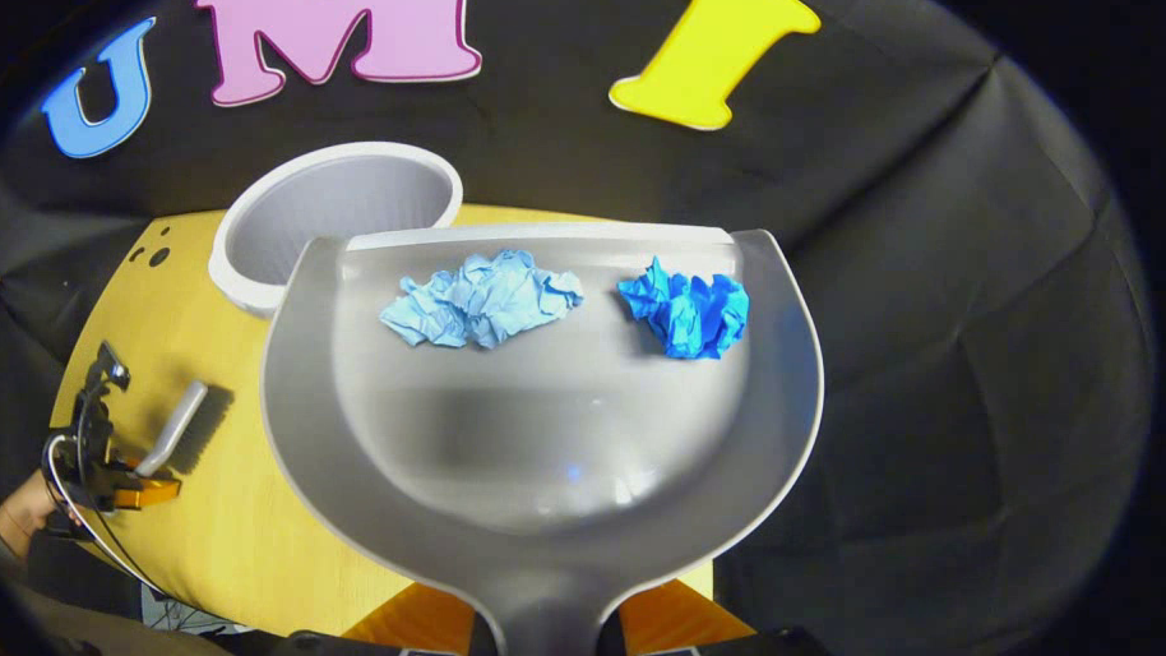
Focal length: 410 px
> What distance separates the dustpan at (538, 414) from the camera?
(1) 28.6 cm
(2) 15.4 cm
2
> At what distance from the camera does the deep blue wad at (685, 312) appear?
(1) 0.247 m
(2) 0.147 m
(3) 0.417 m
2
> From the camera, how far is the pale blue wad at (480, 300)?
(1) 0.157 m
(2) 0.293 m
1
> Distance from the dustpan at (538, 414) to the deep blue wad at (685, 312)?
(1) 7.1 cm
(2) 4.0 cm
1
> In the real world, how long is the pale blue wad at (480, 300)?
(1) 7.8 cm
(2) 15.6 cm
1
